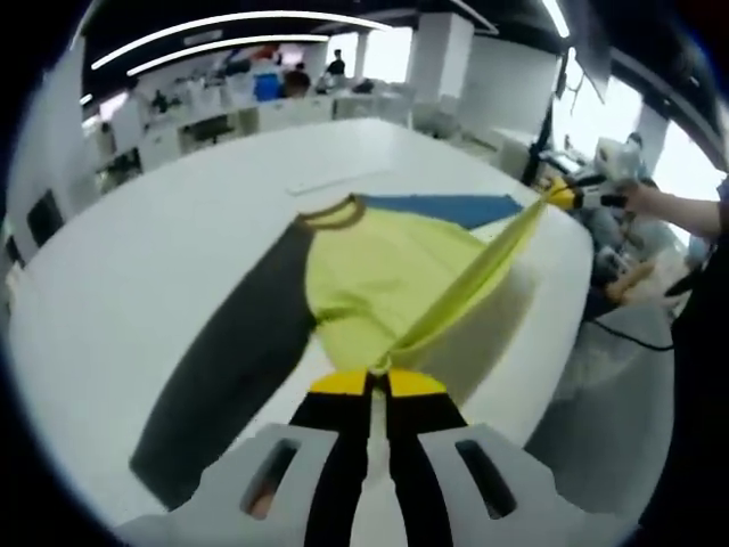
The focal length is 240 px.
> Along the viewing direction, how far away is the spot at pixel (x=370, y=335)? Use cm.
26.6
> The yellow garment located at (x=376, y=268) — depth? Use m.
0.342
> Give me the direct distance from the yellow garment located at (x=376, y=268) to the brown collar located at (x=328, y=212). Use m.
0.157
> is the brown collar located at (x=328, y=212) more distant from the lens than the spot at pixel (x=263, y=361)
Yes
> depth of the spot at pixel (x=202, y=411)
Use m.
0.166
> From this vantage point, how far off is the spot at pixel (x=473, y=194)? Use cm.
57.2
